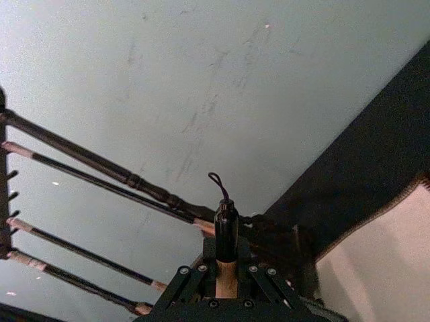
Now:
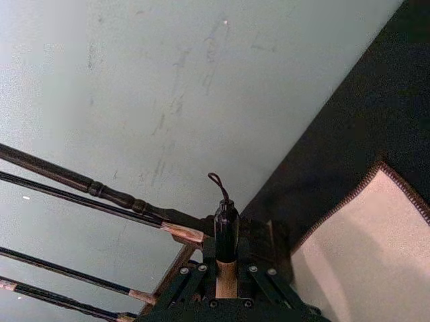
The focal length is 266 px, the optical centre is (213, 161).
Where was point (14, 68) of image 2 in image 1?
[58, 59]
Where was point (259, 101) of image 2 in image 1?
[292, 106]
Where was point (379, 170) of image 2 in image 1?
[420, 185]
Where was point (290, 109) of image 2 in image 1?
[323, 115]
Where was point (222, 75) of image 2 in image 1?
[258, 78]
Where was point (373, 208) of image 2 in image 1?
[410, 222]
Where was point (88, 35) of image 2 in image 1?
[131, 32]
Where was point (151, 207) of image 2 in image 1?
[184, 203]
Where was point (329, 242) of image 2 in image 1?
[359, 252]
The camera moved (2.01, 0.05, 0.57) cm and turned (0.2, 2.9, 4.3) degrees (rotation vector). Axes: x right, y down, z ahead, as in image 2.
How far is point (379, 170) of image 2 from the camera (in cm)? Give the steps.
Match in image 1: (420, 185)
Lens distortion: small
With the camera's turn undone = (420, 185) rotated by (-0.2, -2.9, -4.3) degrees = (400, 171)
Disparity in x = 400 - 379 = 21 px
Pixels from centre = 400 - 213 = 187 px
Depth = (focal length * move right - pixels from centre * move ahead) / disparity = (266 * 2.01 - 187 * 0.57) / 21 = (534.66 - 106.59) / 21 = 428.07 / 21 = 20.4 cm
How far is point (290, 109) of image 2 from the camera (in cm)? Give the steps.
Match in image 1: (323, 115)
Lens distortion: small
With the camera's turn undone = (323, 115) rotated by (-0.2, -2.9, -4.3) degrees = (304, 109)
Disparity in x = 304 - 290 = 14 px
Pixels from centre = 304 - 213 = 91 px
Depth = (focal length * move right - pixels from centre * move ahead) / disparity = (266 * 2.01 - 91 * 0.57) / 14 = (534.66 - 51.87) / 14 = 482.79 / 14 = 34.5 cm
